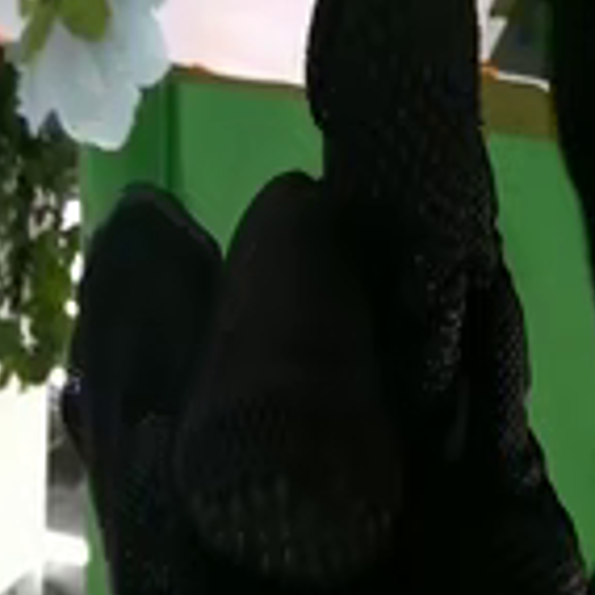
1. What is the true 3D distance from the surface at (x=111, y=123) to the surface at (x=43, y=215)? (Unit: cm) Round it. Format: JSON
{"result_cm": 302}
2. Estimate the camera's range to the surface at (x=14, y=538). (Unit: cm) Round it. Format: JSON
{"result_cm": 321}
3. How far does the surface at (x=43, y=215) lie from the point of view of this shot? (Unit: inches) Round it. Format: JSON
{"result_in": 112}
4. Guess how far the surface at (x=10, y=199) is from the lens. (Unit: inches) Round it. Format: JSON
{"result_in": 108}
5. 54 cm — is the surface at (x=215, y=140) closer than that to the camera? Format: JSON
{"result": false}
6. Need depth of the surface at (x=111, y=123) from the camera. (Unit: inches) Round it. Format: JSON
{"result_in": 6}
